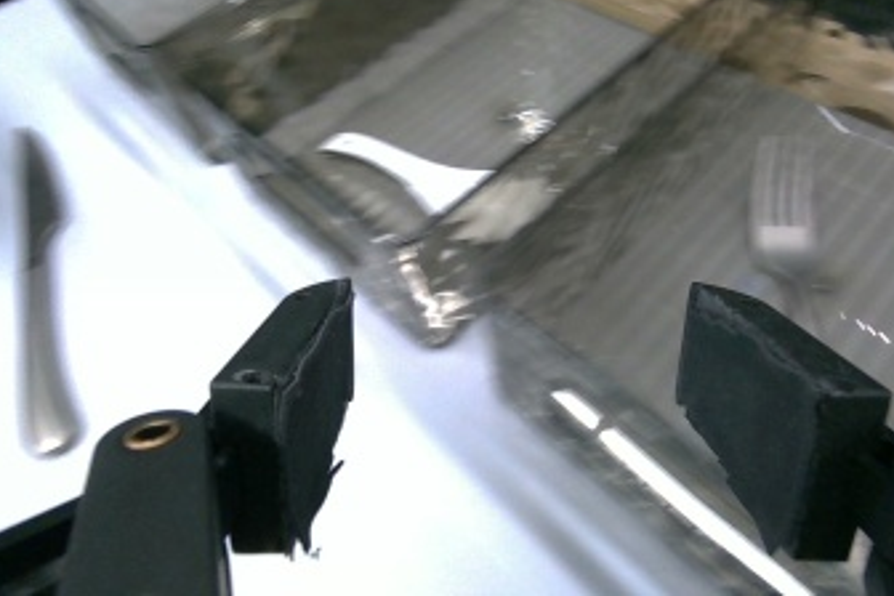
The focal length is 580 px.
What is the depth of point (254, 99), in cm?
32.1
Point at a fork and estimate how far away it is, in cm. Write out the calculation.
Pixel: (786, 224)
Endpoints: (751, 235), (815, 235)
Span in pixels = 815 - 751 = 64 px
True span ≈ 2.8 cm
Depth = focal length × true span / span in pixels = 580 × 2.8 / 64 = 25.4 cm
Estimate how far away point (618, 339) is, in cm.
23.9
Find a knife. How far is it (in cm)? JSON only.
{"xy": [41, 304], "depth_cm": 28.5}
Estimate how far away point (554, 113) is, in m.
0.320
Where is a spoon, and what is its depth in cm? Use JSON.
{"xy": [411, 166], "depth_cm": 29.4}
